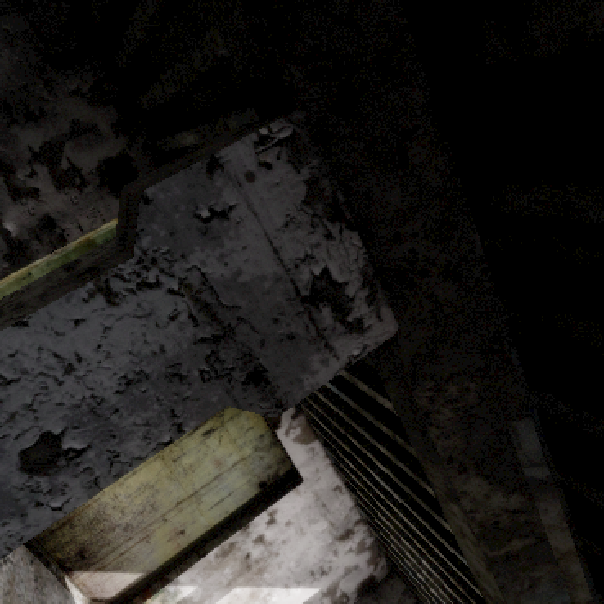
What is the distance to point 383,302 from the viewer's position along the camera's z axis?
5.94 ft

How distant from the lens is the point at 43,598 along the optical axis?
7332 millimetres

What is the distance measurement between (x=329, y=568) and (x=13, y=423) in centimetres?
1009

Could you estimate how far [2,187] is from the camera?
664 cm

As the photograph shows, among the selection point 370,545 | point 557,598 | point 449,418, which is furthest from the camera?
point 370,545

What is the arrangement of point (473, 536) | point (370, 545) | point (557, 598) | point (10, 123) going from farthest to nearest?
1. point (370, 545)
2. point (10, 123)
3. point (557, 598)
4. point (473, 536)

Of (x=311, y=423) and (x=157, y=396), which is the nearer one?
(x=157, y=396)

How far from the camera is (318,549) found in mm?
9961

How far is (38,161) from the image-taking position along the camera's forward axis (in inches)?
265

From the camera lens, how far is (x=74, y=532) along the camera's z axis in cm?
829

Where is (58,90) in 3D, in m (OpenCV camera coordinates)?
(-3.08, -2.68, 6.65)

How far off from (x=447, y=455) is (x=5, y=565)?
277 inches

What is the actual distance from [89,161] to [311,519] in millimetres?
7169

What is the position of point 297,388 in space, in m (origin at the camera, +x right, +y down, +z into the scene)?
(-0.02, 0.28, 1.74)

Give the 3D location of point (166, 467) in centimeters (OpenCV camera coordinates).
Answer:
(-222, 269, 867)

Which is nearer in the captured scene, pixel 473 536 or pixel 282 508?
pixel 473 536

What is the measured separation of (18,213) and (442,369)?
21.1 feet

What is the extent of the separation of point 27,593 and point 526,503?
7.15 metres

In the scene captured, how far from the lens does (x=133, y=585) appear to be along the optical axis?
8.89 metres

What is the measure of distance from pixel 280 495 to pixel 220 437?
161 cm

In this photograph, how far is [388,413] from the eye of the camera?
5118 mm

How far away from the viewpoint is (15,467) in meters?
1.44
